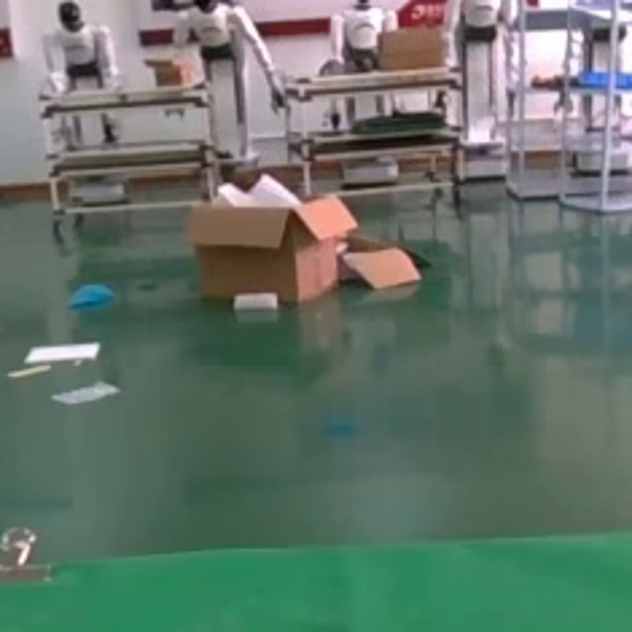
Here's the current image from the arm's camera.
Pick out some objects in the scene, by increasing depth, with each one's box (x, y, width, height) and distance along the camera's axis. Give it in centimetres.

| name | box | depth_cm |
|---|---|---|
| open brown cardboard box | [186, 196, 172, 108] | 415.8 |
| metal rack cart | [40, 83, 175, 151] | 627.6 |
| metal rack cart | [285, 67, 175, 129] | 644.2 |
| humanoid robot | [43, 0, 78, 148] | 671.0 |

